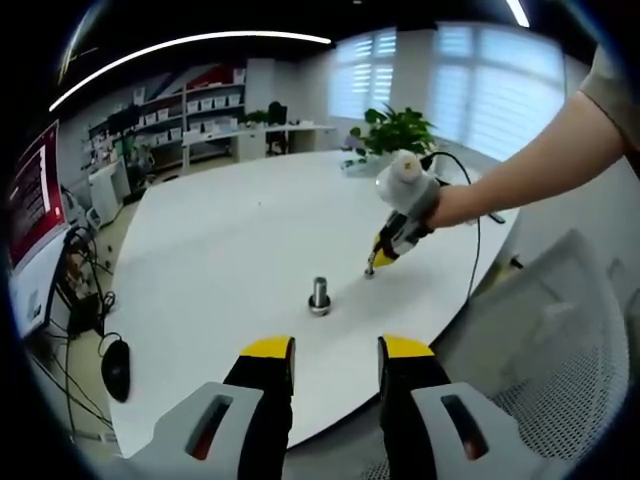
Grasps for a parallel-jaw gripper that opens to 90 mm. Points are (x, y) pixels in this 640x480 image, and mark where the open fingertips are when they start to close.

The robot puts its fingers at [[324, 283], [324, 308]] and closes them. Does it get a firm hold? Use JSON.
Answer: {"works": true}

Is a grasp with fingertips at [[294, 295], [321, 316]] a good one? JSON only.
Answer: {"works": false, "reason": "misses"}

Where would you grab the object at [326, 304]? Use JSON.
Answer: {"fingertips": [[301, 295], [337, 296]]}

